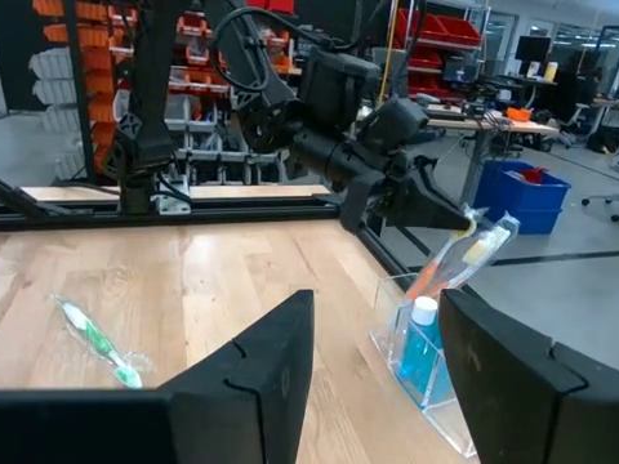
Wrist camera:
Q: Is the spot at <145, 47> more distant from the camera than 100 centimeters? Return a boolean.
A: false
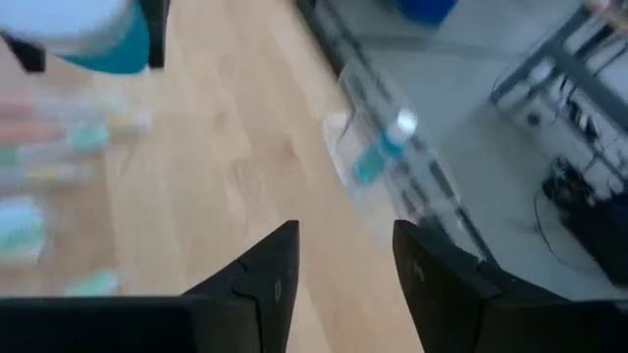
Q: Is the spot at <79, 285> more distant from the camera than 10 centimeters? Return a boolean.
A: true
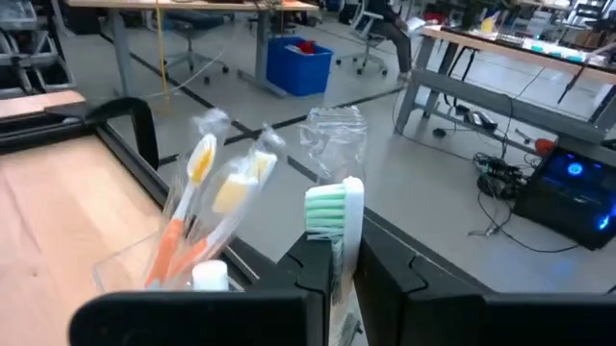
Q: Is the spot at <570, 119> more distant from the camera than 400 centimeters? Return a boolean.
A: false
